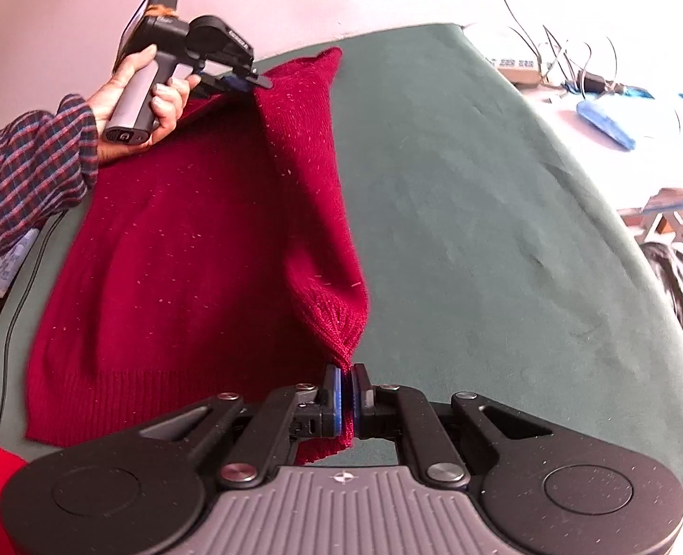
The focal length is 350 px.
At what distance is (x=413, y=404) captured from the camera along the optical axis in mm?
83

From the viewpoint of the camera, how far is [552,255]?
7.71 inches

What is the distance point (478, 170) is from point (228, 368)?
23.2 cm

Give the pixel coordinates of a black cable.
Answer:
(14, 317)

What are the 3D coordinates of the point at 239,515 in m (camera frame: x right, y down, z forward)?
(-0.016, 0.037, 0.043)

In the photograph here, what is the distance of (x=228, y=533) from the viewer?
39 millimetres

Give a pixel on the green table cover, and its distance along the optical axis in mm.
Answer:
(483, 213), 228 mm

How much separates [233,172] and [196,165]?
67 mm

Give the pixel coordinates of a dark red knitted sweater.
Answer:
(176,261)

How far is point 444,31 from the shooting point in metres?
0.47

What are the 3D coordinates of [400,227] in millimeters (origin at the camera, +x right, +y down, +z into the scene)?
(40, -34, 235)

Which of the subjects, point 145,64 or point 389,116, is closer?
point 145,64

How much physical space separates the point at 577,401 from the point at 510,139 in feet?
0.76

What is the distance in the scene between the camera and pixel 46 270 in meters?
0.33

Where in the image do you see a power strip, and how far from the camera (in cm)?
[526, 65], 50.0 cm

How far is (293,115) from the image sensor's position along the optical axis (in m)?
0.30

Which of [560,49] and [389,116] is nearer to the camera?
[389,116]

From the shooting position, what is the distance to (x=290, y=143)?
26.7 centimetres

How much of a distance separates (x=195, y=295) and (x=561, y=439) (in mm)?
232

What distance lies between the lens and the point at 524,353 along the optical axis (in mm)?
165
